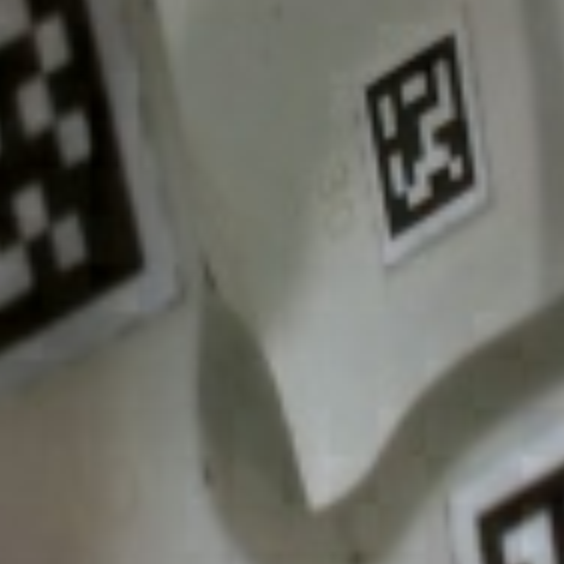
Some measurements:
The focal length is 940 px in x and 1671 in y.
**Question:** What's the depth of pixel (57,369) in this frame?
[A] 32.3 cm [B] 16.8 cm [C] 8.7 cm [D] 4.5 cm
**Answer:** C

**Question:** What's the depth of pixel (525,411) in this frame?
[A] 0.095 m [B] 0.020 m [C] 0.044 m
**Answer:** A

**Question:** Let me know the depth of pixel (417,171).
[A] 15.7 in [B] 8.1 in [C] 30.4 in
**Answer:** B

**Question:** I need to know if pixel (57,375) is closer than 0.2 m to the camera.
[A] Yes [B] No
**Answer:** A

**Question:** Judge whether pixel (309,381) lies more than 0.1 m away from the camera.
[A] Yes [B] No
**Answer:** A

